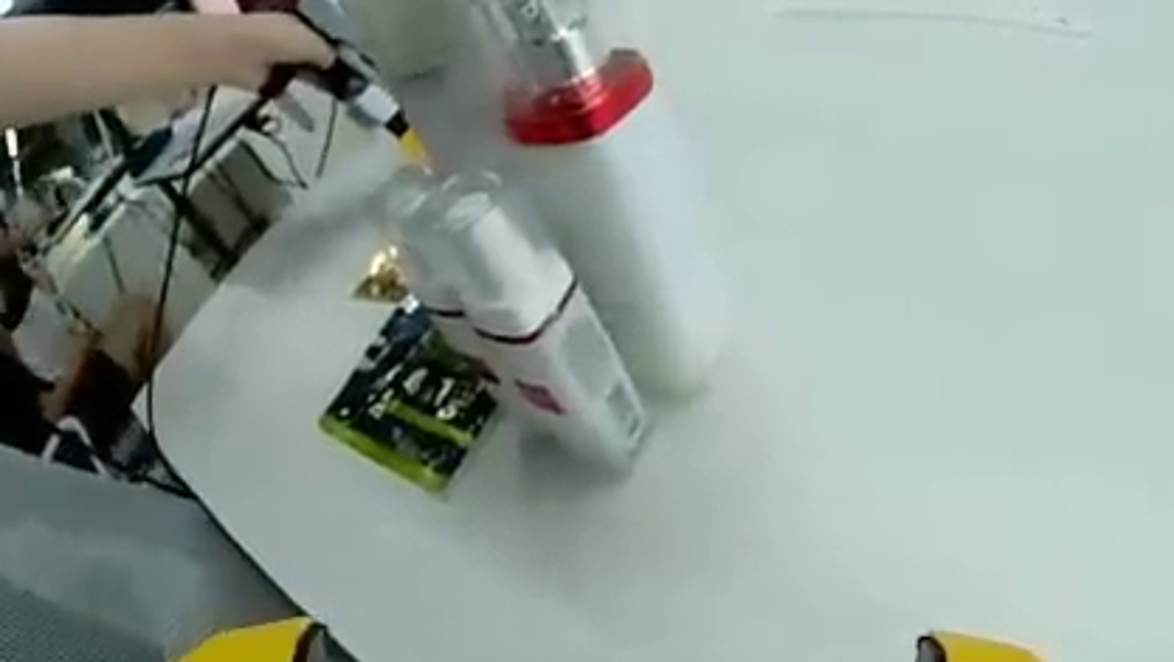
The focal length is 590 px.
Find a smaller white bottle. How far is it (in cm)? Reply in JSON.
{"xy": [553, 356], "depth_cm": 17.1}
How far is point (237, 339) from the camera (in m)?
0.422
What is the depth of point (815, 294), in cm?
24.5
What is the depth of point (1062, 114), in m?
0.264
